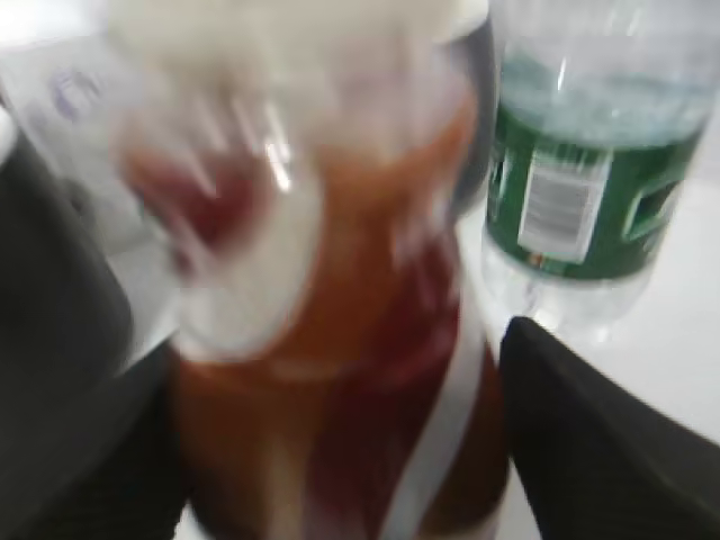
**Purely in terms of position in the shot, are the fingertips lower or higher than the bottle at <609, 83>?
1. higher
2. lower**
2

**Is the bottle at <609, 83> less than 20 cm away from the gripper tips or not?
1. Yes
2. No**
1

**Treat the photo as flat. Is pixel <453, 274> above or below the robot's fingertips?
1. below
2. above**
2

